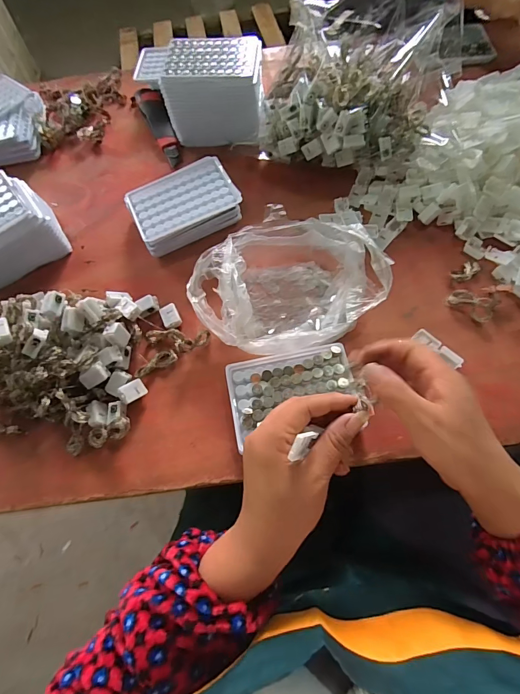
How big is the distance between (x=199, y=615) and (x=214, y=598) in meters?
0.013

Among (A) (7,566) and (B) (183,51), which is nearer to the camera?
(B) (183,51)

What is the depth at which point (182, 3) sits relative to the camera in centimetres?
167.0

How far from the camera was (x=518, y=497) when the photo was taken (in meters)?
0.250

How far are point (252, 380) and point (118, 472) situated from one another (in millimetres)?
166

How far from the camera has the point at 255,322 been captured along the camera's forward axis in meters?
0.437

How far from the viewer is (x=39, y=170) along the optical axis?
57.6 centimetres

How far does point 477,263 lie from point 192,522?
1.588 ft

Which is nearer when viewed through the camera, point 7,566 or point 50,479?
point 50,479

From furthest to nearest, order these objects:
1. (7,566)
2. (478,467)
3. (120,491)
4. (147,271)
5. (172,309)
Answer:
(7,566)
(147,271)
(172,309)
(120,491)
(478,467)

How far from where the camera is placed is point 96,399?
0.398 metres

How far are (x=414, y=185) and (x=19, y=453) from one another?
562 mm

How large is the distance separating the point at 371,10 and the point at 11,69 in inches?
57.59

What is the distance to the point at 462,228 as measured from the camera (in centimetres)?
46.3

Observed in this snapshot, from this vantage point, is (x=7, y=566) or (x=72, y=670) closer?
(x=72, y=670)

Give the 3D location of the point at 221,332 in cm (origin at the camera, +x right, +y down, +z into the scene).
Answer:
(-4.0, -1.5, 39.4)

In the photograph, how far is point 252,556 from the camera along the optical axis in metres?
0.257

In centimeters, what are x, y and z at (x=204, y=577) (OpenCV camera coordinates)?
(-3.9, 16.1, 26.1)

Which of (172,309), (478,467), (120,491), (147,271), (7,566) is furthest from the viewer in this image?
(7,566)

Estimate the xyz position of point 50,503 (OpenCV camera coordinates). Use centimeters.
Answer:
(-20.8, 15.5, 36.9)

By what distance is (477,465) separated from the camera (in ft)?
0.834

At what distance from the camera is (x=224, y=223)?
0.503 m

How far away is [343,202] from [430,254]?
0.132 metres
